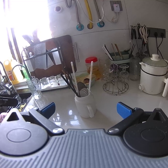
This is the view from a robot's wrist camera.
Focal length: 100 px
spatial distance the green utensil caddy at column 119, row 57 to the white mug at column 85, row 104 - 46.1 cm.
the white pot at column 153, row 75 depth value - 39.4 cm.
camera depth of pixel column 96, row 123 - 40.0 cm.
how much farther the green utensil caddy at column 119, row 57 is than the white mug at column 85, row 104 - 25.9 cm.
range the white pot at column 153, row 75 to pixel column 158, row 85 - 7.4 cm.
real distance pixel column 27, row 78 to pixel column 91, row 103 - 82.7 cm.
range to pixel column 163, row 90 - 44.1 cm.
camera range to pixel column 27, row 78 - 90.4 cm.
